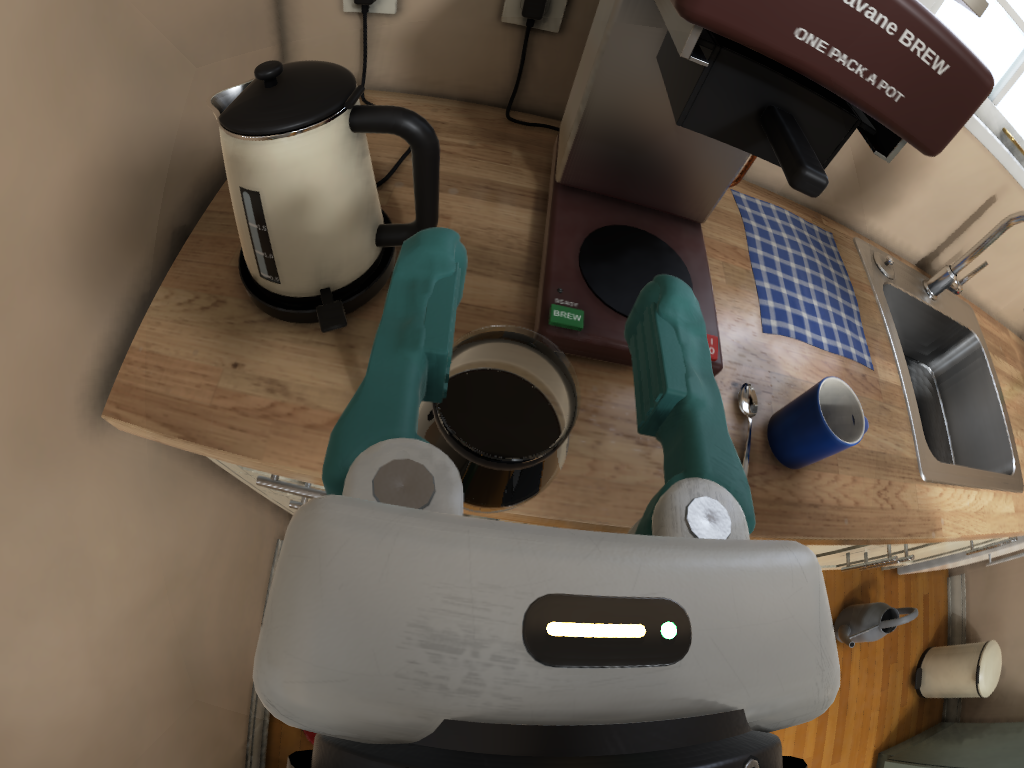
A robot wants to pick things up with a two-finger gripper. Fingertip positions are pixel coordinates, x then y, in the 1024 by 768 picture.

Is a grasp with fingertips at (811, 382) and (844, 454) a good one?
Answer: Yes

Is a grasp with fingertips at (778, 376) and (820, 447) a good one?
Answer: No

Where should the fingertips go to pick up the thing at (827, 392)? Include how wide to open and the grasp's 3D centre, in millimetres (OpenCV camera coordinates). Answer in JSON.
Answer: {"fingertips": [[806, 385], [840, 457]], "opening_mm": 90, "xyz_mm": [343, 40, 434]}

